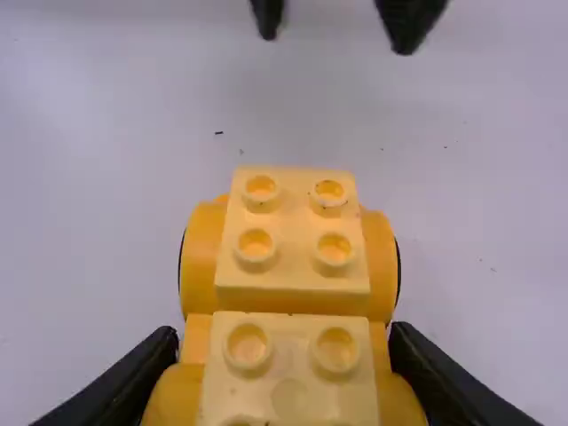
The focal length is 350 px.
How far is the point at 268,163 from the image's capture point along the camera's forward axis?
151 mm

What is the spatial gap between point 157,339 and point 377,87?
6.67 inches

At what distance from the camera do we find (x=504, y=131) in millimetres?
175

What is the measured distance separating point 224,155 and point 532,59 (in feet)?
0.693

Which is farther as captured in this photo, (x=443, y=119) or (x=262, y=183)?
(x=443, y=119)

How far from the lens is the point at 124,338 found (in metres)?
0.105

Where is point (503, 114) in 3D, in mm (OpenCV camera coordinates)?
(116, -54, 183)

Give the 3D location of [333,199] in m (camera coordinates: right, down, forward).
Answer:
(0.012, -0.005, 0.088)

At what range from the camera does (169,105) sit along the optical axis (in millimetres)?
171

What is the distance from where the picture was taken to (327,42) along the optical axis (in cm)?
21.7

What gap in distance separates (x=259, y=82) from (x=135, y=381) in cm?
16.1

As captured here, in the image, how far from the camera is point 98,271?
0.383 feet

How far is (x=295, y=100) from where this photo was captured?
0.587 feet

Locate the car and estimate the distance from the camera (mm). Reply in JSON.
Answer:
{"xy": [294, 275], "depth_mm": 72}

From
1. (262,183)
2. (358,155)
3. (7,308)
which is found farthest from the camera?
(358,155)

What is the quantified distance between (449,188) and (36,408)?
16.2 centimetres

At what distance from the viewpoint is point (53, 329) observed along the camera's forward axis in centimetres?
10.5

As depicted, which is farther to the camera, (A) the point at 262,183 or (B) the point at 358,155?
(B) the point at 358,155
